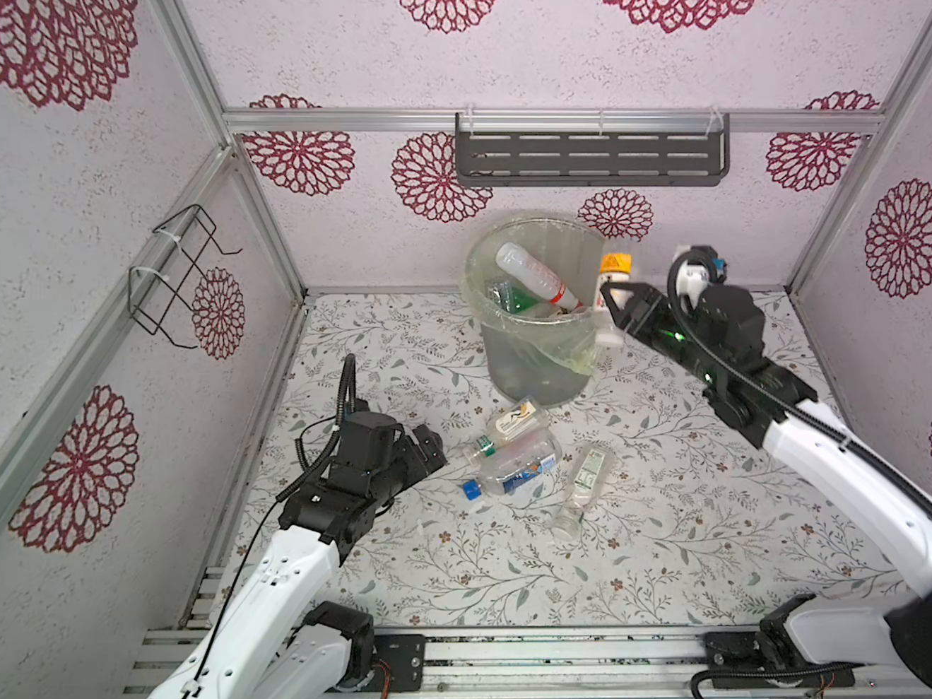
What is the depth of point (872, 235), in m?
1.023
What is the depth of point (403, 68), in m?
0.890
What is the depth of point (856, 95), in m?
0.938
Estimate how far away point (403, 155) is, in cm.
102.0
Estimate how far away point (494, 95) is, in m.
0.928
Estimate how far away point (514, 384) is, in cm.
103.1
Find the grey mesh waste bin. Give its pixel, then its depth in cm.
(528, 375), 103.3 cm
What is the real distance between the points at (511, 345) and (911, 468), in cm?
73.2
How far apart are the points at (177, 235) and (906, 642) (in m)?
1.012
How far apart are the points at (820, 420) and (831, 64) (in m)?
0.704
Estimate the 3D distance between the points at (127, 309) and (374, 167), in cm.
50.6
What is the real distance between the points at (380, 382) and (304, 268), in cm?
36.5
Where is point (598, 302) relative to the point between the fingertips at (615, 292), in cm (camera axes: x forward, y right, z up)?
-2.0, -2.8, -1.5
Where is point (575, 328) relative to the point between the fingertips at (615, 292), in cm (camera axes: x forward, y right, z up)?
6.1, -5.1, -5.0
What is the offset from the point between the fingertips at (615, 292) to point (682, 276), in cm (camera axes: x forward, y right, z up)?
-8.0, 7.1, 1.2
